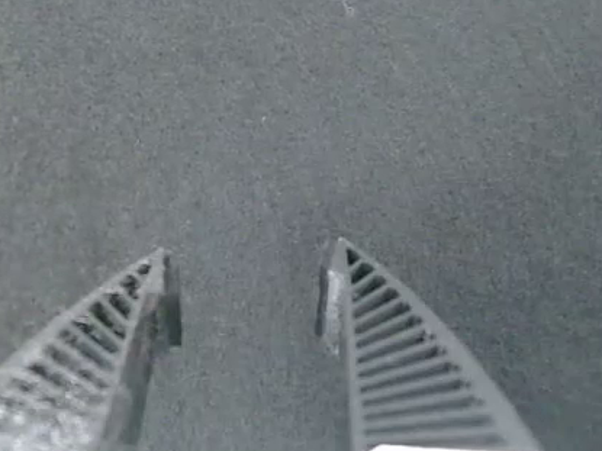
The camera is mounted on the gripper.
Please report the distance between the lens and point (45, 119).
Roughly 0.194 m from the viewpoint.

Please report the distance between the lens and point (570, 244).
Roughly 0.185 m from the viewpoint.

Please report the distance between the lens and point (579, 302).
Roughly 0.180 m from the viewpoint.

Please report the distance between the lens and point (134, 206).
Roughly 0.186 m from the viewpoint.

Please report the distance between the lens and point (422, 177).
Roughly 0.189 m from the viewpoint.

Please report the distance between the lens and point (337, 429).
Roughly 0.171 m from the viewpoint.

